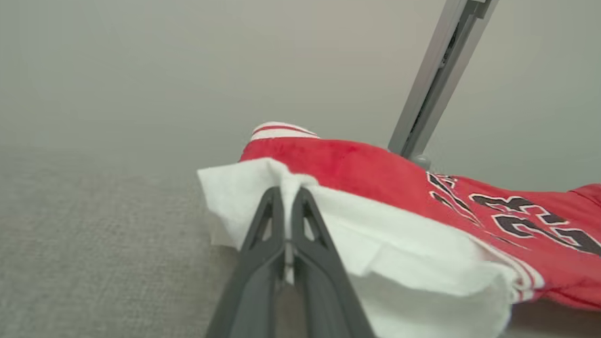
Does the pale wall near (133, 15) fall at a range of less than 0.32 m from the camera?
no

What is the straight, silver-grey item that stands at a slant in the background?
It appears to be a metal bar or rail with a dark groove along it.

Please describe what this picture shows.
A dark two-fingered gripper is positioned at the white edge of a red garment with dark lettering, which lies on a grey surface before a pale background.

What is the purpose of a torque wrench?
A torque wrench is used to tighten a fastener to a specified torque.

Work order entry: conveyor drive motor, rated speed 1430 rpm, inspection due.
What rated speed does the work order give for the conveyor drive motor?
1430 rpm

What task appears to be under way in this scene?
The gripper appears to be grasping or handling a piece of clothing.

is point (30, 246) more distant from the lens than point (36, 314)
yes

